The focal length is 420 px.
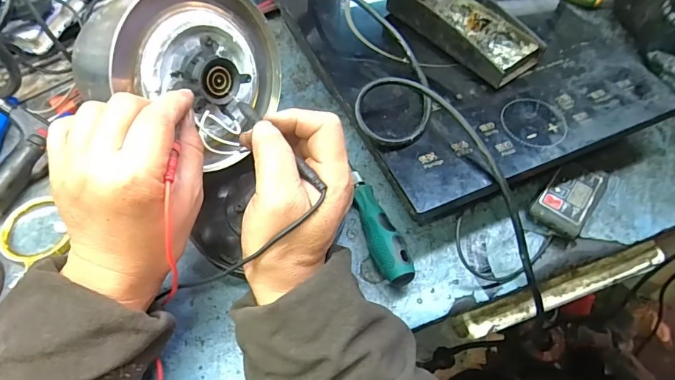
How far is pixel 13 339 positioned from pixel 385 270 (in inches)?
10.33

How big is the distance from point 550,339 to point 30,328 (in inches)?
45.12

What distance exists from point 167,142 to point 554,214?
33.6 centimetres

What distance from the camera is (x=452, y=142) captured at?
383 millimetres

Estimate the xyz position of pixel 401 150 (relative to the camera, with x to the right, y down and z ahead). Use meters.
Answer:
(0.057, -0.036, 0.379)

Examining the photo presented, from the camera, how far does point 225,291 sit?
0.369 m

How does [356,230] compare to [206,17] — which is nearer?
[206,17]

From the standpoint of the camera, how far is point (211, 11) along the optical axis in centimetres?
33.4

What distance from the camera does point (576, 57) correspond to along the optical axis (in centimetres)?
44.7

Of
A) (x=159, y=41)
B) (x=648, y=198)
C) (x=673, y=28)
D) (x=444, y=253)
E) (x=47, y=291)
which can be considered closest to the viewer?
(x=47, y=291)

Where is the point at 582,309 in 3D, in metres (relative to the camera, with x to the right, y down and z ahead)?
(0.630, 0.307, 1.126)

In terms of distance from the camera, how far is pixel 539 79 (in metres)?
0.428

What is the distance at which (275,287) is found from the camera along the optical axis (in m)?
0.284

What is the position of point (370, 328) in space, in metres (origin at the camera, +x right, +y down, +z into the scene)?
(0.022, 0.095, 0.290)

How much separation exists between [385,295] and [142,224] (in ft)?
0.705

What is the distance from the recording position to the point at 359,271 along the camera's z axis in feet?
1.256

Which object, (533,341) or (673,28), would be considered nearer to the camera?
(673,28)

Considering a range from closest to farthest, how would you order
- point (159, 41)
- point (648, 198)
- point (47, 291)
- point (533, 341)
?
point (47, 291), point (159, 41), point (648, 198), point (533, 341)

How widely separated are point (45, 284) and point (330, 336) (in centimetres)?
18.2

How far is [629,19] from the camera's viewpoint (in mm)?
558

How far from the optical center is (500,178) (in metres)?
0.360

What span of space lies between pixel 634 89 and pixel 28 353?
543 millimetres

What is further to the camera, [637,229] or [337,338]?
[637,229]
